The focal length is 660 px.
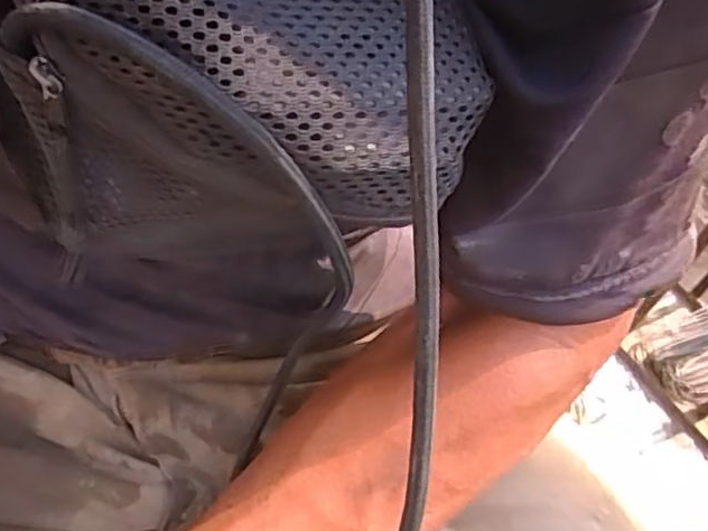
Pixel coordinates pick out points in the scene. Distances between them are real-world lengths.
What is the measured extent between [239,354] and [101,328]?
78 mm

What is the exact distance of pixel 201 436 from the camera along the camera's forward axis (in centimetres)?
33.0

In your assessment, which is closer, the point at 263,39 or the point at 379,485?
the point at 263,39

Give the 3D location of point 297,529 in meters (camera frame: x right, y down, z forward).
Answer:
(-0.024, 0.102, 0.267)

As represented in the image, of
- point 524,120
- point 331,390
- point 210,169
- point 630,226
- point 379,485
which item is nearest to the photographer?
point 210,169

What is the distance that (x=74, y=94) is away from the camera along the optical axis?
156 millimetres

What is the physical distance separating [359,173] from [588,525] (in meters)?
0.261

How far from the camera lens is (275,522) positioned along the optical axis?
0.879 feet

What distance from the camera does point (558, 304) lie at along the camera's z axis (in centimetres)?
25.0

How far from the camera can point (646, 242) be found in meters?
0.245

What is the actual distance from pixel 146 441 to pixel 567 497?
0.210m

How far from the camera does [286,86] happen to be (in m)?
0.152

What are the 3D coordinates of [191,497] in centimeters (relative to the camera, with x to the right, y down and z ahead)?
(-8.1, 11.3, 32.6)

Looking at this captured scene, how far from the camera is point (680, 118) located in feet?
0.697

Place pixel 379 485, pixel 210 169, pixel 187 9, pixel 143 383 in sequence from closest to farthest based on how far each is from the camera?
pixel 187 9 → pixel 210 169 → pixel 379 485 → pixel 143 383

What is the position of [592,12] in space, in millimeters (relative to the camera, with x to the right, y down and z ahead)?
(58, -64, 171)

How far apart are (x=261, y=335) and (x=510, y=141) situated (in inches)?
6.80

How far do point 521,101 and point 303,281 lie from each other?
0.565 feet

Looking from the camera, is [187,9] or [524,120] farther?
[524,120]

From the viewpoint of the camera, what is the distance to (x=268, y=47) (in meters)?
0.150

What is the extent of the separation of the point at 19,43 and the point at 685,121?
191mm

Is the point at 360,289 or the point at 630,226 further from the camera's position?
the point at 360,289

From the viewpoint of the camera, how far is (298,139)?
156 millimetres
